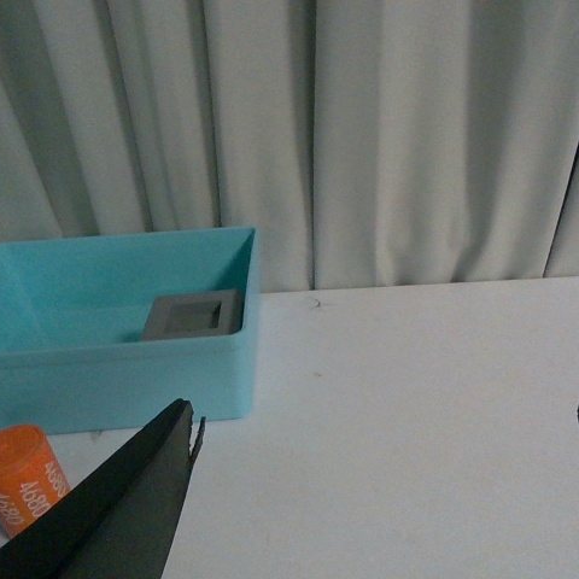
Input: If the frame were rotated by two half-turns, where would the cylinder at 18,477 sit relative to the cube at 193,316, left or right?
Output: Left
Input: Is `depth(the cylinder at 18,477) - depth(the cube at 193,316)` positive or negative?
Output: Negative
Input: If the camera's near clipping plane were pushed steadily outward, which of the cylinder at 18,477 or the cube at 193,316 would get clipped first?
Output: The cylinder
Input: If the cylinder at 18,477 and the cube at 193,316 swapped places, on which side of the cube at 193,316 would the cylinder at 18,477 then be in the image, right or left?
Output: Right
Input: Measuring in pixels up from the bottom edge of the photo, is the cube at 193,316 at a lesser height than the cylinder at 18,477?
Output: No
